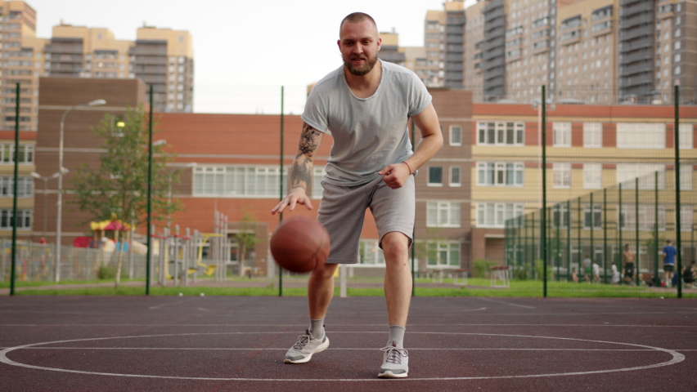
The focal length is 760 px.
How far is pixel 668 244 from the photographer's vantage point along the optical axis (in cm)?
1891

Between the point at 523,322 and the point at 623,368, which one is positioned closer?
the point at 623,368

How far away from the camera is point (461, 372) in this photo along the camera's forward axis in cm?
430

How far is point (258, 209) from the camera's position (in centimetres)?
4294

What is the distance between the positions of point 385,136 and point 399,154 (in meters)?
0.17

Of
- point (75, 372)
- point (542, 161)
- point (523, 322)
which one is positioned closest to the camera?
point (75, 372)

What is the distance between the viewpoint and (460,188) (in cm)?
1772

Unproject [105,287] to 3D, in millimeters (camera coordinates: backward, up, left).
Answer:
(-20531, -2466, 6557)

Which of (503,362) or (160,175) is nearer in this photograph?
(503,362)

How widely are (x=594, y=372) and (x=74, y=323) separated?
6229 mm

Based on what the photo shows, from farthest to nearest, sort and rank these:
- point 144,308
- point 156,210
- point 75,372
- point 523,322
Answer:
point 156,210
point 144,308
point 523,322
point 75,372

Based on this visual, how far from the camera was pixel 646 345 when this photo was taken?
19.3ft

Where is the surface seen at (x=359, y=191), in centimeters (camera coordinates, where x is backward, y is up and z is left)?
(-466, 3, -7)

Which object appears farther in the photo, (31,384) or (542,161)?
(542,161)

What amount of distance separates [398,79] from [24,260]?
2356 centimetres

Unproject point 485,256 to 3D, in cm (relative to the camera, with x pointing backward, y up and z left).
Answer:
(-2231, -177, -403)

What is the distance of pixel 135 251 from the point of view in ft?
117

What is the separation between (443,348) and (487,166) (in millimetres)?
31905

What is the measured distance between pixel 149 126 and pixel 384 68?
39.1 ft

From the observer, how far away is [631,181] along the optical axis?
66.9 feet

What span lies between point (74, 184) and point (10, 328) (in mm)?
11398

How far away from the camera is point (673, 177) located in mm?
17109

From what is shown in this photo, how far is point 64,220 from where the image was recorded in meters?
44.2
